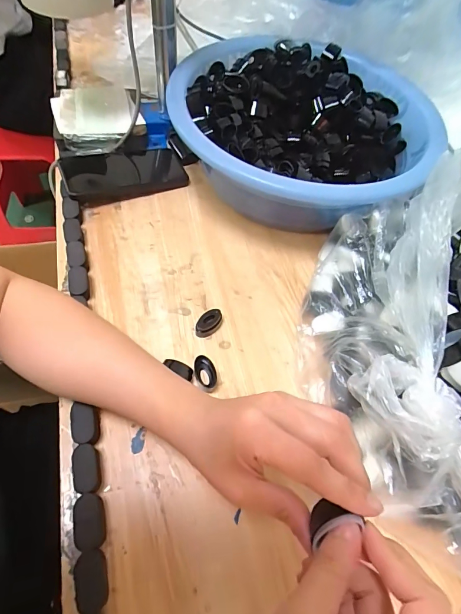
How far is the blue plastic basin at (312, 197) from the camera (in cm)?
45.9
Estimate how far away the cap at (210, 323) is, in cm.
36.2
